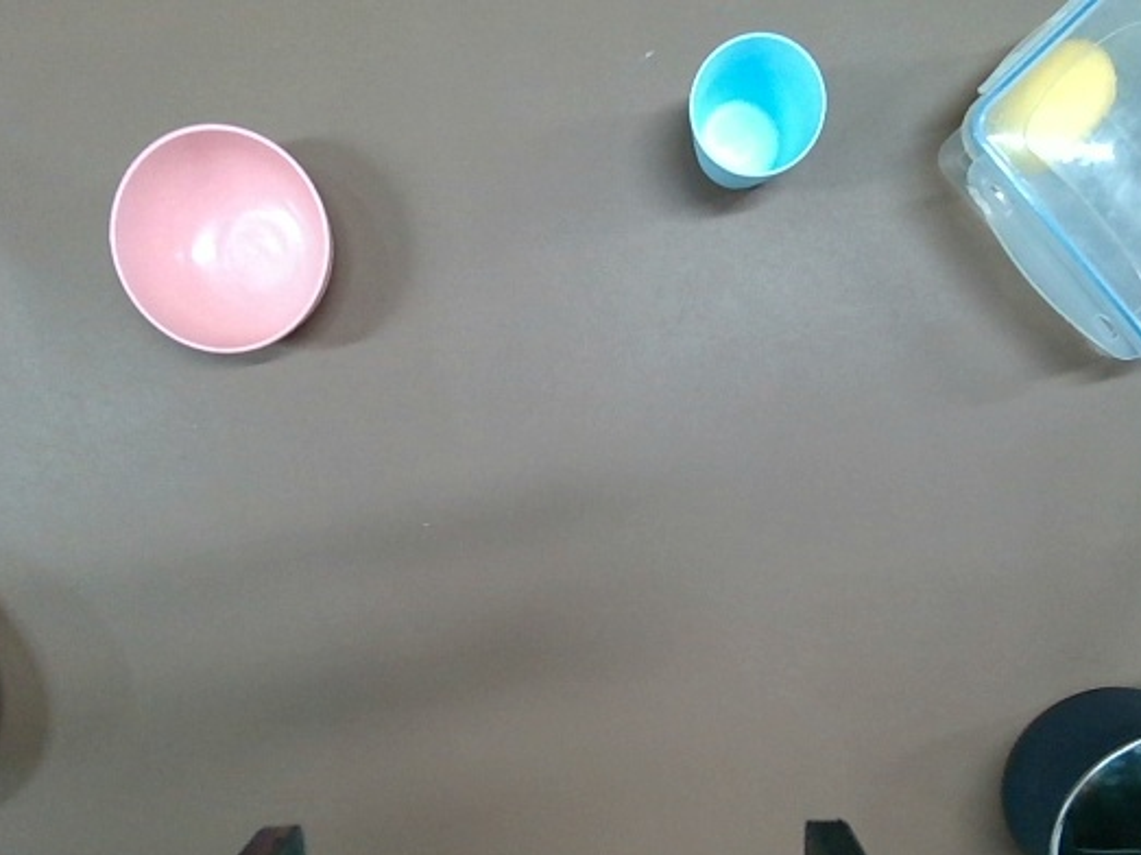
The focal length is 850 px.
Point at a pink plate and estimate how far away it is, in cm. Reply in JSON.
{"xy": [221, 230], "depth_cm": 55.2}
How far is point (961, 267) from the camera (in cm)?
55.9
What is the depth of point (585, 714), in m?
0.62
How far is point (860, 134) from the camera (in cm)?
54.6
